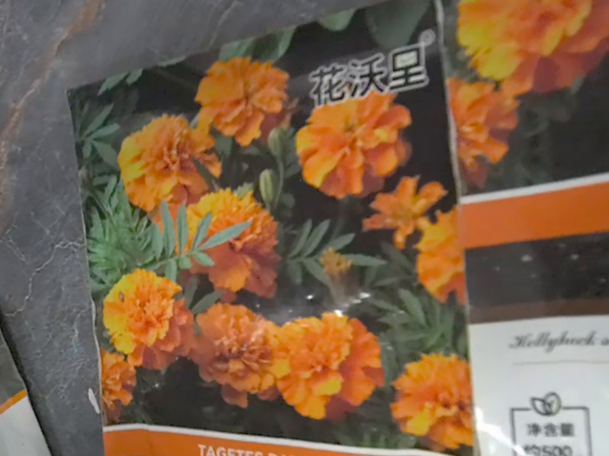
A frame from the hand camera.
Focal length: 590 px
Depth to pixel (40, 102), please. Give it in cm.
It's roughly 19.3 cm from the lens.
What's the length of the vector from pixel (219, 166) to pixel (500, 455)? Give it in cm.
Around 10.0 cm, point to point.
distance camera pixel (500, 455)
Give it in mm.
I'd say 154 mm.
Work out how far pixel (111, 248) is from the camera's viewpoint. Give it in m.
Estimated at 0.184 m.
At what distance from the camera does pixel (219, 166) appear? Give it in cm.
The camera is 17.4 cm from pixel (219, 166).
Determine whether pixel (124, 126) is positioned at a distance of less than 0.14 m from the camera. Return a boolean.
False
